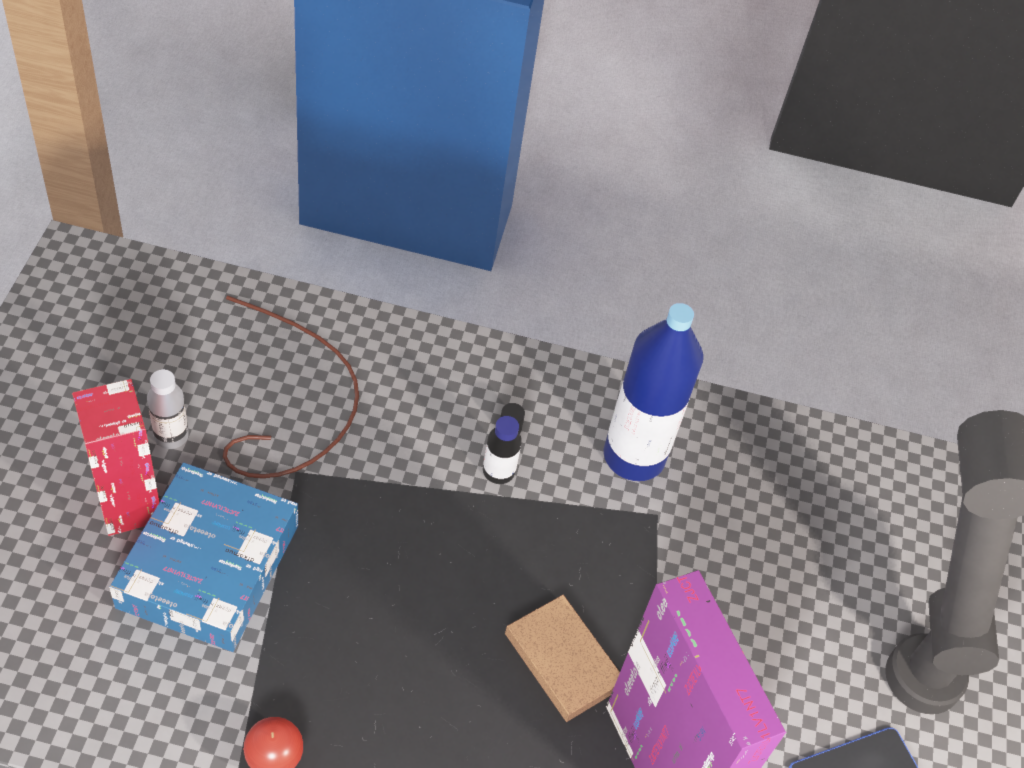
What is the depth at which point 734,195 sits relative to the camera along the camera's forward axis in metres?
3.429

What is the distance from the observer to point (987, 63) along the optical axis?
10.459ft

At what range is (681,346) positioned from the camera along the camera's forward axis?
1682 mm

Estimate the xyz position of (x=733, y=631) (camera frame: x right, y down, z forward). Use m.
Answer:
(0.282, 0.315, 1.771)

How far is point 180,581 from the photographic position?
1.665 metres

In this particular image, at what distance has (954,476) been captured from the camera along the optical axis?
6.400 feet

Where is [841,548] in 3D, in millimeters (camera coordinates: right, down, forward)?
(441, 220, 1861)

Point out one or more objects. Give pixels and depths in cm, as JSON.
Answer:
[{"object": "bottle", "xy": [167, 410], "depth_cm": 176.8}]

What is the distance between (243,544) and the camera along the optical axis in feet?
5.586

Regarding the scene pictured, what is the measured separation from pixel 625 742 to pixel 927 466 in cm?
62.2

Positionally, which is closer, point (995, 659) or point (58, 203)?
point (995, 659)

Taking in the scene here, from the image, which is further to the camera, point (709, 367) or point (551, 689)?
point (709, 367)

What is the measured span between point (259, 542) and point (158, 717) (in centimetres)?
23.5

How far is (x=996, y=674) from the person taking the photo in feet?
5.825

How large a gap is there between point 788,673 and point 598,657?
24.6 cm

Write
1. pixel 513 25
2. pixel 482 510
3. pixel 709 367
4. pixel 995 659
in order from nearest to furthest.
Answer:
1. pixel 995 659
2. pixel 482 510
3. pixel 513 25
4. pixel 709 367

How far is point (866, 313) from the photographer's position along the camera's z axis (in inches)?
127.92

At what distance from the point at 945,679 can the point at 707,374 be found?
145.3cm
